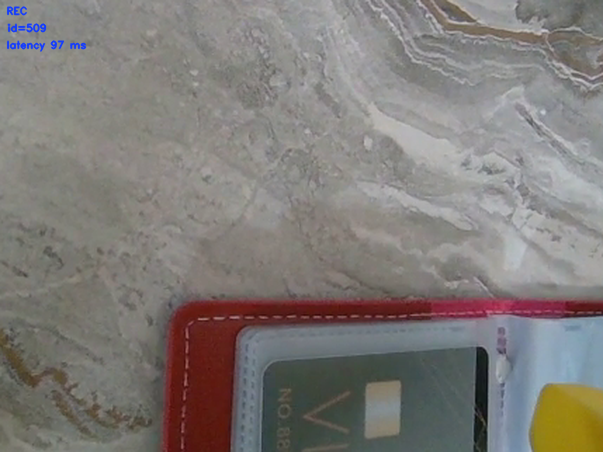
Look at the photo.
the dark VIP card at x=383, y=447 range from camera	119 millimetres
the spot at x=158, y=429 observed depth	104 millimetres
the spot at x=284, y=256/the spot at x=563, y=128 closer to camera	the spot at x=284, y=256
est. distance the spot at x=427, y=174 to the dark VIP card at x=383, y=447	61 millimetres
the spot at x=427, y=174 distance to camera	130 millimetres
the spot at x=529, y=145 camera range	144 millimetres
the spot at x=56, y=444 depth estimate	96 millimetres
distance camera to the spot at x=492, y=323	134 millimetres
